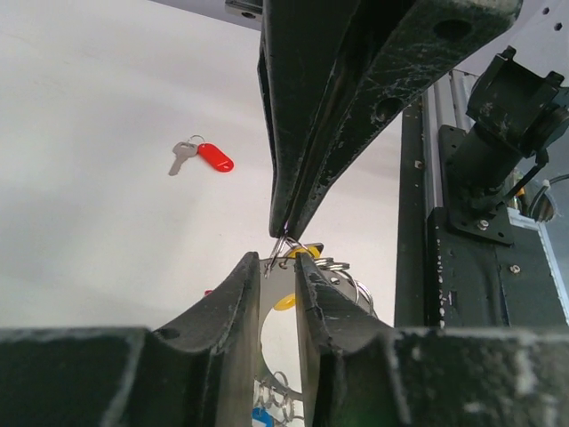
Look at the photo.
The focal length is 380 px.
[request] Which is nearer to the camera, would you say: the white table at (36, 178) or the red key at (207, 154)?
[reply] The white table is the nearer one.
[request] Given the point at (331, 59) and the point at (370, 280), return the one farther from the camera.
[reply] I'd go with the point at (370, 280).
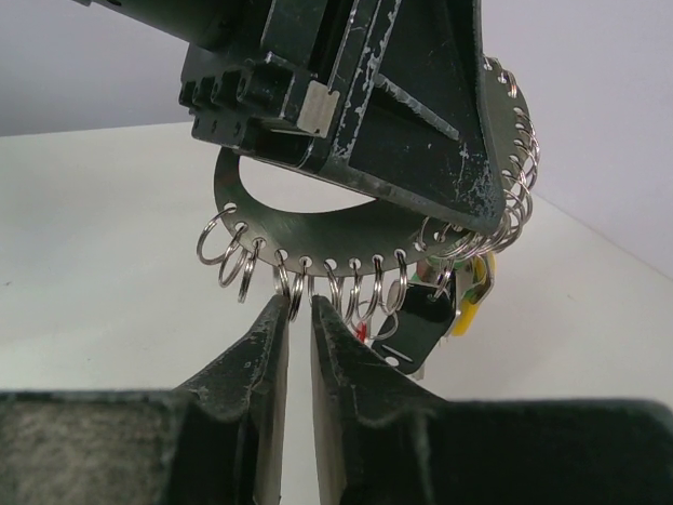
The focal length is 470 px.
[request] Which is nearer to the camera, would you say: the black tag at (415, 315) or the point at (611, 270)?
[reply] The black tag at (415, 315) is the nearer one.
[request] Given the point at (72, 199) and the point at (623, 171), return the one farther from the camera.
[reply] I'd go with the point at (623, 171).
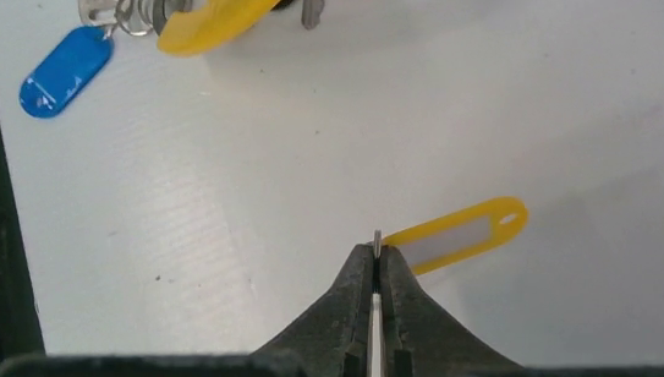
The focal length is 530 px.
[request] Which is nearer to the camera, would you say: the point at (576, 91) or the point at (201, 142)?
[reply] The point at (576, 91) is the nearer one.
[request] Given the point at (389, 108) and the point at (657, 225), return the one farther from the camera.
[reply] I'd go with the point at (389, 108).
